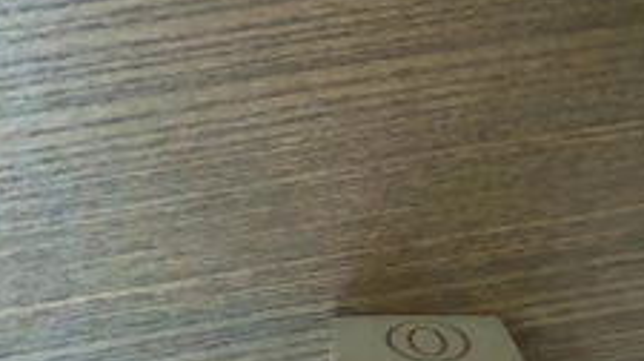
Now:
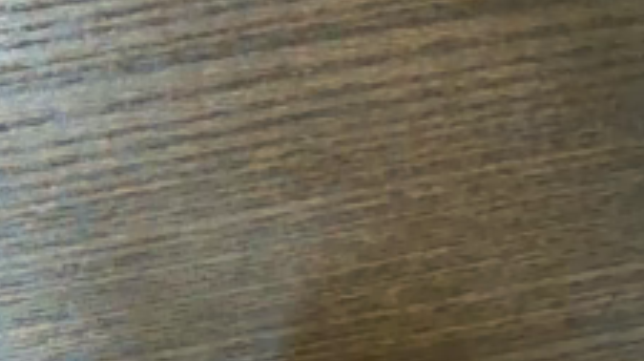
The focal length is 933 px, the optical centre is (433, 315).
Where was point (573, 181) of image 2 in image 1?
[493, 163]
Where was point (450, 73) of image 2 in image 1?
[411, 89]
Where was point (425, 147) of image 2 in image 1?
[394, 138]
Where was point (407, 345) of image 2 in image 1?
[382, 274]
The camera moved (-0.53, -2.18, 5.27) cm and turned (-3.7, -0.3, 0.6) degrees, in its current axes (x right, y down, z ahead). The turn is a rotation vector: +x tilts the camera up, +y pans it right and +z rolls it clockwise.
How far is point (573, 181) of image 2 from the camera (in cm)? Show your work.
Match in image 1: (493, 163)
Lens distortion: small
Without the rotation = (493, 163) rotated by (3.7, 0.3, -0.6) degrees = (497, 100)
Parallax in y = 100 - 181 = -81 px
Pixels from centre = 100 - 315 = -215 px
Depth = (focal length · move down - pixels from centre · move ahead) / parallax = (933 · (-2.18) - (-215) · 5.27) / (-81) = (-2033.94 - (-1133.05)) / (-81) = -900.89 / (-81) = 11.1 cm
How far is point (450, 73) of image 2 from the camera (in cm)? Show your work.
Match in image 1: (411, 89)
Lens distortion: small
Without the rotation = (411, 89) rotated by (3.7, 0.3, -0.6) degrees = (413, 24)
Parallax in y = 24 - 73 = -49 px
Pixels from centre = 24 - 315 = -291 px
Depth = (focal length · move down - pixels from centre · move ahead) / parallax = (933 · (-2.18) - (-291) · 5.27) / (-49) = (-2033.94 - (-1533.57)) / (-49) = -500.37 / (-49) = 10.2 cm
